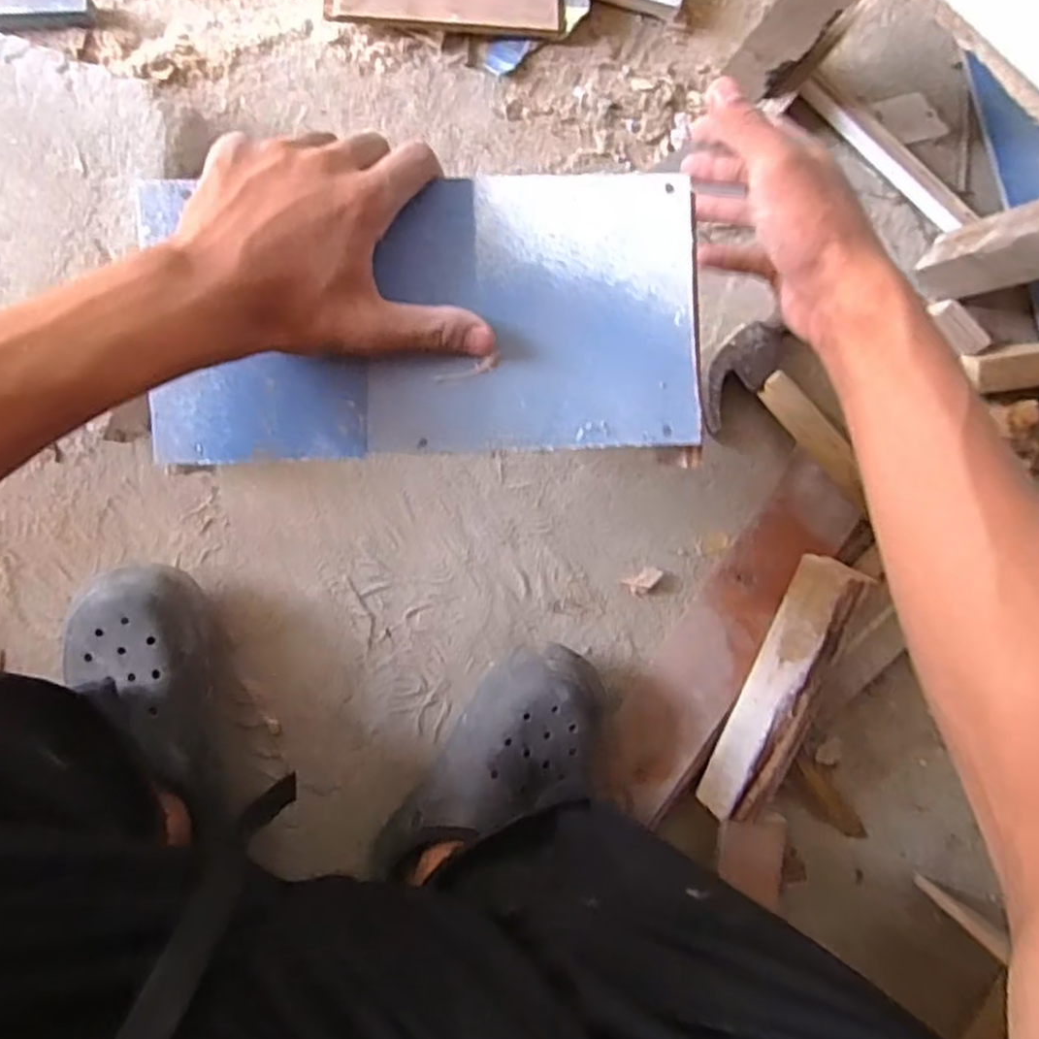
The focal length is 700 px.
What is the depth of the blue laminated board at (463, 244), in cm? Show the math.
Edges: (151, 394), (699, 371)
True span: about 27.3 cm
Span in the image = sqrt((699 - 151)^2 + (394 - 371)^2) = 548 px
Distance = focal length * true span / span in the image = 700 * 27.3 / 548 = 34.9 cm
